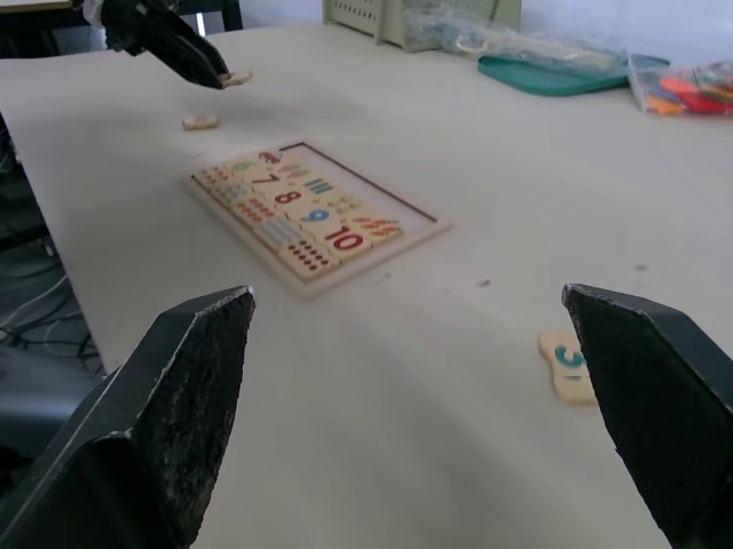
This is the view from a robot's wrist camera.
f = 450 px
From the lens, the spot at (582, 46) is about 609 mm away.
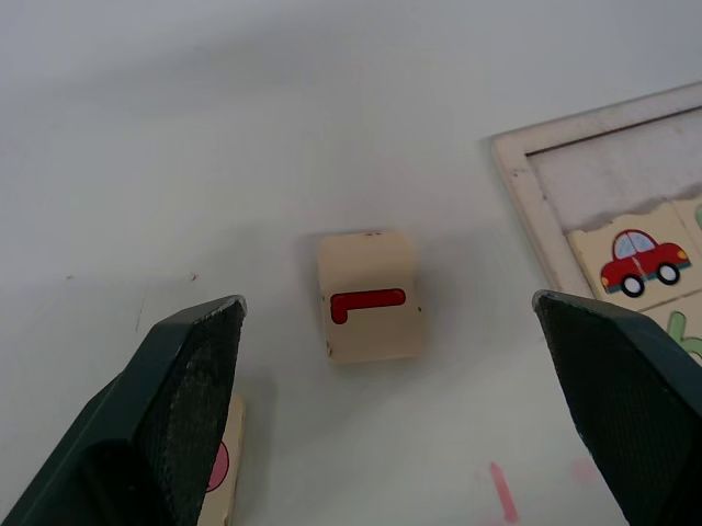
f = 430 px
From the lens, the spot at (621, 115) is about 144 mm away.
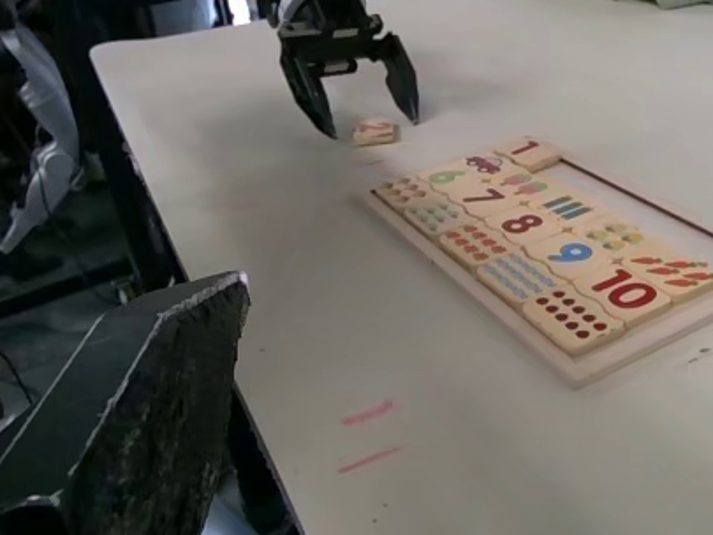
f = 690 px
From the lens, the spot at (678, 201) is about 350 mm away.
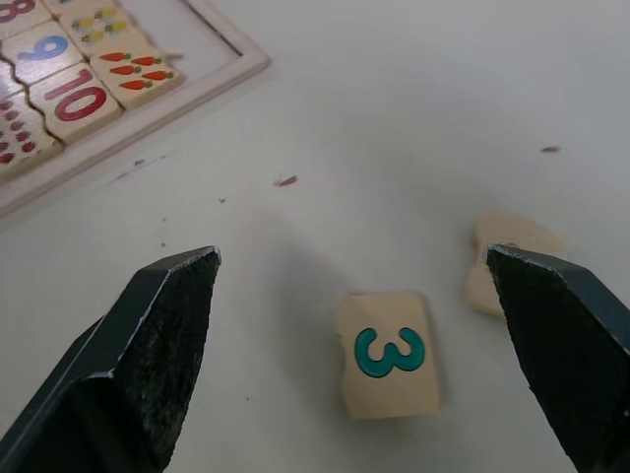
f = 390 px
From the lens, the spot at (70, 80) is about 169 mm away.
